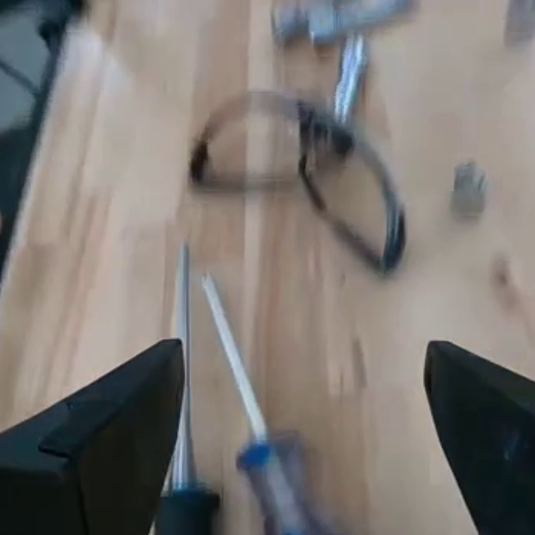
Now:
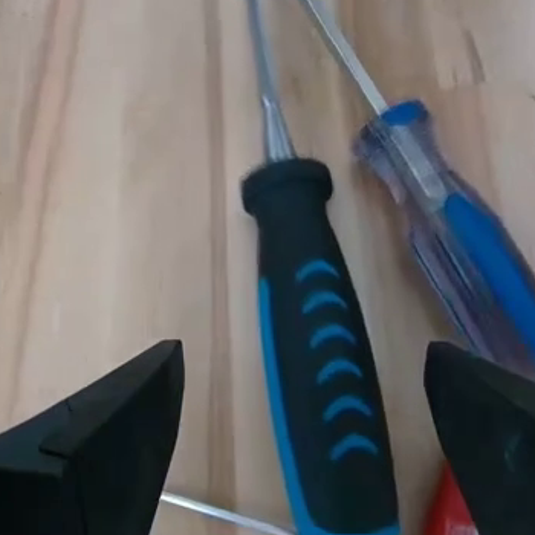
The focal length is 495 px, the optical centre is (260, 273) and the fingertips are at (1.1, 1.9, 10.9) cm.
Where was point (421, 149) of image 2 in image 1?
[285, 479]
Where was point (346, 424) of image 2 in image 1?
out of view
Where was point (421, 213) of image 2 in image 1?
[275, 534]
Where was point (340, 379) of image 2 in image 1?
out of view
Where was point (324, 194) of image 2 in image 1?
[210, 512]
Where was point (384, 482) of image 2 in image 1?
out of view
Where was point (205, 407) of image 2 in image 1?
out of view
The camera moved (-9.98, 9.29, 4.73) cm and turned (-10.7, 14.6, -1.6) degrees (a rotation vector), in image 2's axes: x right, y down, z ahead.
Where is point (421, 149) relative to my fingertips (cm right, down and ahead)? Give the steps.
Same point in image 1: (285, 479)
Lens distortion: small
Without the rotation = (285, 479) rotated by (10.7, -14.6, 1.6) degrees = (155, 379)
Parallax in x = 155 - 421 = -266 px
Pixels from centre = 155 - 260 = -105 px
Depth = (focal length · move right - pixels from centre · move ahead) / parallax = (495 · (-9.98) - (-105) · 4.73) / (-266) = (-4940.1 - (-496.65)) / (-266) = -4443.45 / (-266) = 16.7 cm
Right of the camera = (x - centre x) · depth / focal length = (421 - 260) · 16.7 / 495 = 5.4 cm
Down from the camera = (y - centre y) · depth / focal length = (149 - 273) · 16.7 / 495 = -4.2 cm
From the fingertips = (right, down, depth) - fingertips = (5.4, -4.2, 16.7) - (1.1, 1.9, 10.9) = (4.3, -6.1, 5.8) cm
Between the fingers? no
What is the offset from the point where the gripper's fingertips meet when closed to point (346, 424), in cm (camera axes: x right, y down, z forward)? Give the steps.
Same point in image 1: out of view, so can't triangulate
Depth ≈ 13.2 cm
Right of the camera = (x - centre x) · depth / focal length = (346 - 260) · 13.2 / 495 = 2.3 cm
Down from the camera = (y - centre y) · depth / focal length = (424 - 273) · 13.2 / 495 = 4.0 cm
From the fingertips = (right, down, depth) - fingertips = (2.3, 4.0, 13.2) - (1.1, 1.9, 10.9) = (1.2, 2.1, 2.3) cm
Between the fingers? no
